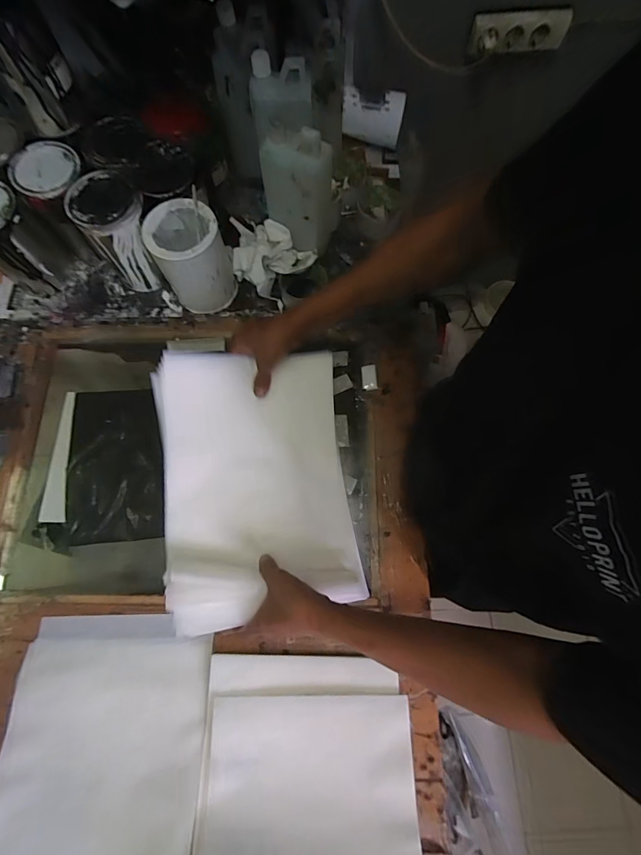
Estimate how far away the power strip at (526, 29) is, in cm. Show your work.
Edge pixels: (469, 35), (569, 29)
True size ≈ 19.1 cm
Size in pixels = sqrt((569 - 469)^2 + (35 - 29)^2) = 100 px
Focal length ≈ 390 px
Distance = focal length * true size / size in pixels = 390 * 19.1 / 100 = 74.5 cm
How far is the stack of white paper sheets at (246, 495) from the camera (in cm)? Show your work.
Edge pixels: (226, 353), (226, 631)
True size ≈ 39.5 cm
Size in pixels = 631 - 353 = 278 px
Distance = focal length * true size / size in pixels = 390 * 39.5 / 278 = 55.4 cm
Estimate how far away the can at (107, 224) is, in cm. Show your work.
Edge pixels: (70, 187), (162, 289)
True size ≈ 23.0 cm
Size in pixels = sqrt((162 - 70)^2 + (289 - 187)^2) = 137 px
Distance = focal length * true size / size in pixels = 390 * 23.0 / 137 = 65.5 cm
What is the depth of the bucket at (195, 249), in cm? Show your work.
Edge pixels: (165, 201), (220, 311)
True size ≈ 20.7 cm
Size in pixels = sqrt((220 - 165)^2 + (311 - 201)^2) = 123 px
Distance = focal length * true size / size in pixels = 390 * 20.7 / 123 = 65.6 cm
